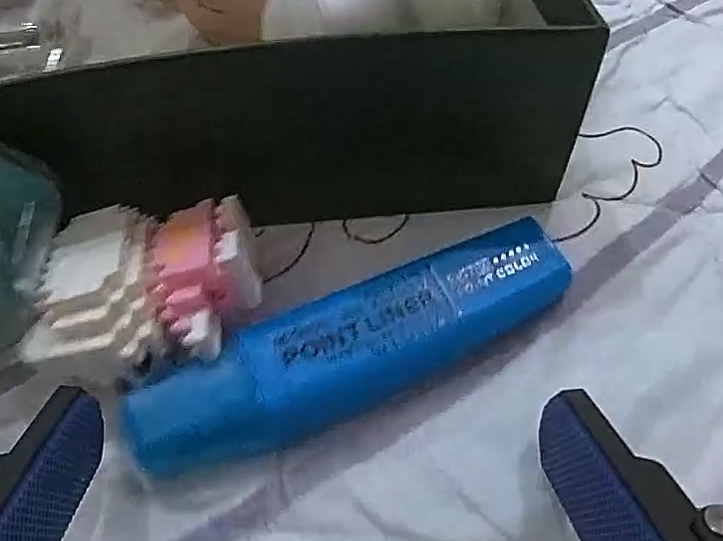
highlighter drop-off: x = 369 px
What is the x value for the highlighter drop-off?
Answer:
369 px
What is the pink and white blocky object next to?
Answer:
The highlighter and the dark box.
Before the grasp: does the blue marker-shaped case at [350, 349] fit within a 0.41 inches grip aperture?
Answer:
no
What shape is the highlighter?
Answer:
It is long and flat, like a rounded bar.
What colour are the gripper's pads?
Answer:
The gripper's pads are dark blue.
